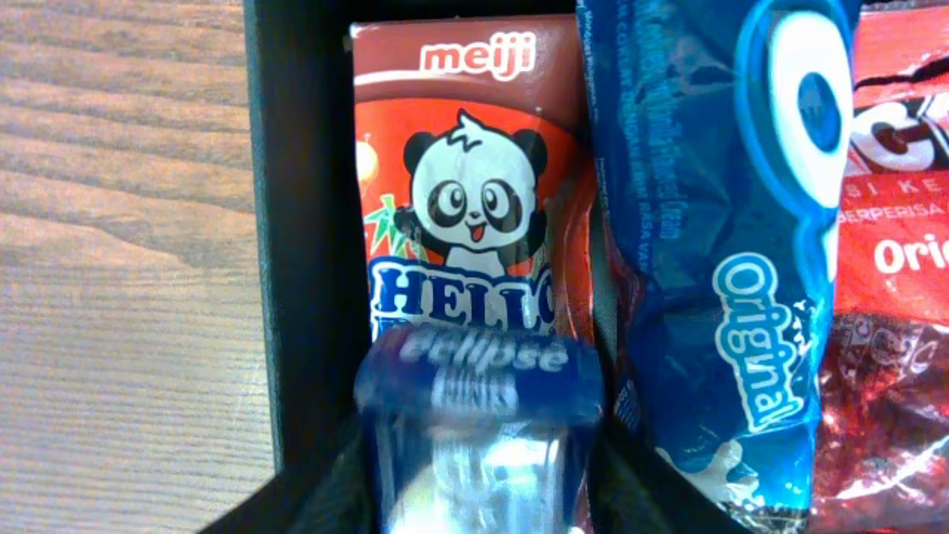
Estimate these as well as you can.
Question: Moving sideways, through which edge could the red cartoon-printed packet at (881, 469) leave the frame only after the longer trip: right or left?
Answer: left

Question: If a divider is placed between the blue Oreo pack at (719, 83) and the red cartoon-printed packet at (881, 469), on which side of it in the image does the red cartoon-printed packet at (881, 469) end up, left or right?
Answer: right

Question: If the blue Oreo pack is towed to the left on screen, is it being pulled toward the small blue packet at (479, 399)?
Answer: yes

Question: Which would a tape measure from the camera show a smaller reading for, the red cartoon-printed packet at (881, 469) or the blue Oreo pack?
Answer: the blue Oreo pack

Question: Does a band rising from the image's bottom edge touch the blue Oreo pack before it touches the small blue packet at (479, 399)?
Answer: no

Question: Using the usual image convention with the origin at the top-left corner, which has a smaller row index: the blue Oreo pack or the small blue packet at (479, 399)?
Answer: the blue Oreo pack

